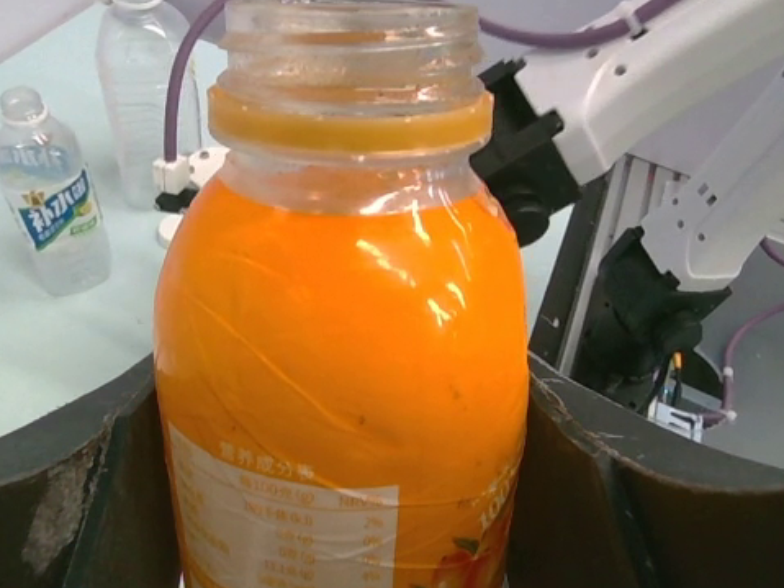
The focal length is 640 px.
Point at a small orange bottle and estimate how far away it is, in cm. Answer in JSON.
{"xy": [339, 357], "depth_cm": 8.2}
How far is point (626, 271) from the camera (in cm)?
50.1
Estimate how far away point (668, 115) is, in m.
0.321
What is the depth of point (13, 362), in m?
0.531
